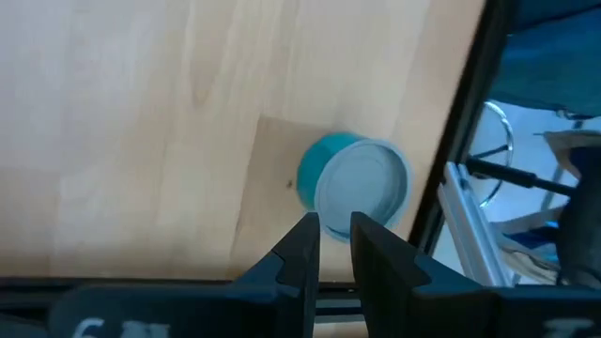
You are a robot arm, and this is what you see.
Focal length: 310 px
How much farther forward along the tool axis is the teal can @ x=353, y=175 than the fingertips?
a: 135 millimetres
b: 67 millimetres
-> b
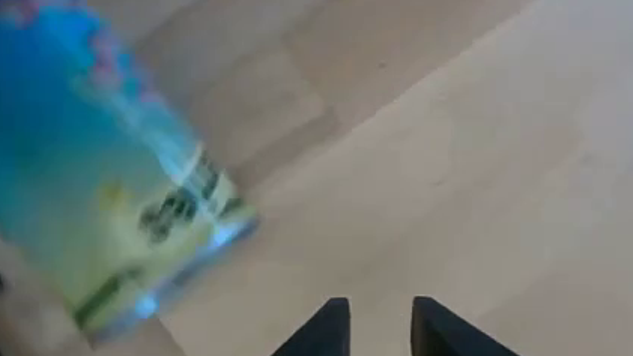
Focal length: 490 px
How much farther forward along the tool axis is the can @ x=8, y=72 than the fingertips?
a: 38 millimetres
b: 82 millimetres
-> a
